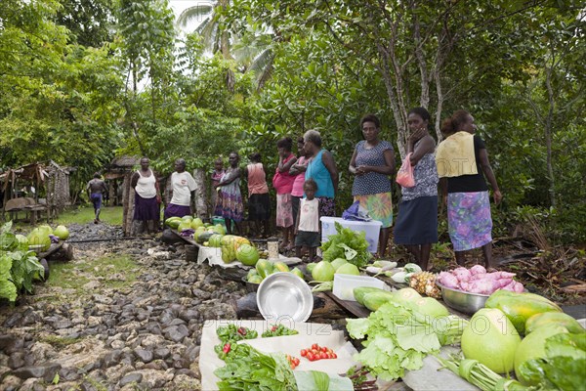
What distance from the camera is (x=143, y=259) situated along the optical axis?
7586 mm

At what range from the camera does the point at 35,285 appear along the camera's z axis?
559cm

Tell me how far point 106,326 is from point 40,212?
14.9 metres

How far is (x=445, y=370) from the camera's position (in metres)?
2.02

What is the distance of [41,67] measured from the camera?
1181cm

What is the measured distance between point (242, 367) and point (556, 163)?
7699mm

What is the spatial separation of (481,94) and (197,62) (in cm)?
832

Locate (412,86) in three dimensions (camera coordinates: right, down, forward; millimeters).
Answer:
(2075, -1889, 7520)

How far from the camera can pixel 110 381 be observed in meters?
3.03

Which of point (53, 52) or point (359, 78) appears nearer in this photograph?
point (359, 78)

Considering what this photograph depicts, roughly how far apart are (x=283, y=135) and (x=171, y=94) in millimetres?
5090

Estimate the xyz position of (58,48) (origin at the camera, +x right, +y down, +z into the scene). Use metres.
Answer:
(-6.59, -4.13, 12.17)

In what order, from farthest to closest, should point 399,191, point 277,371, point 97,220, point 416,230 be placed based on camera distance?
point 97,220 → point 399,191 → point 416,230 → point 277,371

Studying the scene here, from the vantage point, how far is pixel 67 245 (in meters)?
7.34

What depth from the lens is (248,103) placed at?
13133mm

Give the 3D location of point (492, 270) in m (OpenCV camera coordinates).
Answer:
(1.67, 0.62, 3.62)

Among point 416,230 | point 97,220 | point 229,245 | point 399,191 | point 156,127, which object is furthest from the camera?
point 97,220

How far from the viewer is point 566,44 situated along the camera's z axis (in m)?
6.52

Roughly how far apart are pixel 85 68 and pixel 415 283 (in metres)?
10.3

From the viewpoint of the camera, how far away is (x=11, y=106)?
1819 centimetres

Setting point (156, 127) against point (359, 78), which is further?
point (156, 127)

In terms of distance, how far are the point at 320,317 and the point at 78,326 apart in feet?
7.59

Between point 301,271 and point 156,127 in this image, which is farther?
point 156,127
